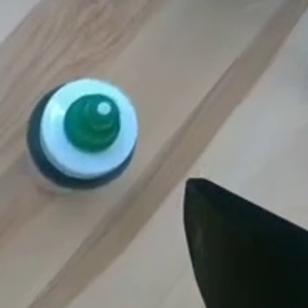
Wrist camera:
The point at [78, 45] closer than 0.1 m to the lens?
No.

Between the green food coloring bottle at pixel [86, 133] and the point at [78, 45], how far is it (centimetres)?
11.5

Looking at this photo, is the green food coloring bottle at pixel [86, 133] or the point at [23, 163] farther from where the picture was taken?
point at [23, 163]

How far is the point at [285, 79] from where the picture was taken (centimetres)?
26.1

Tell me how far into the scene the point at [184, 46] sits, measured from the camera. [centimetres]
25.1

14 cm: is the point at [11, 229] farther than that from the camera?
Yes.

